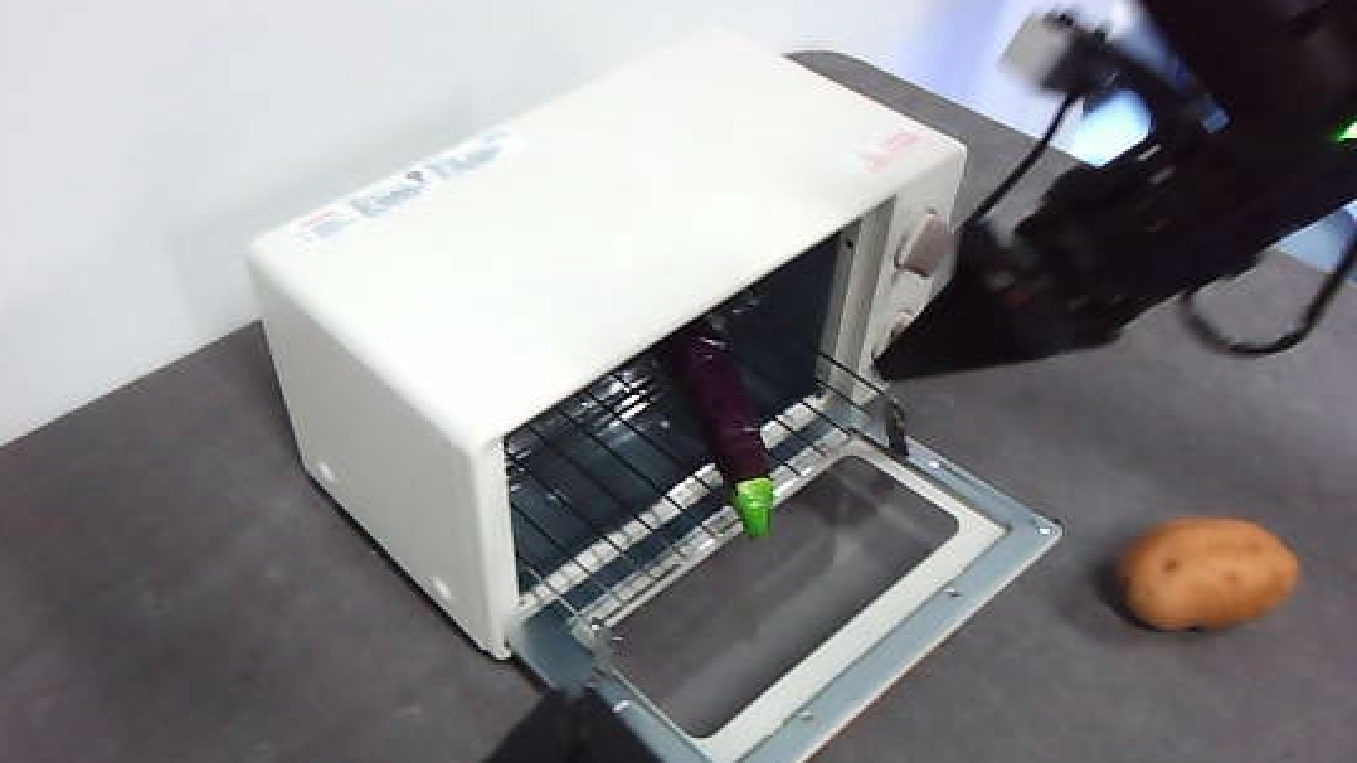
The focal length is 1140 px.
Jaw opening for the brown-orange potato? Use metres.
0.063 metres or so.
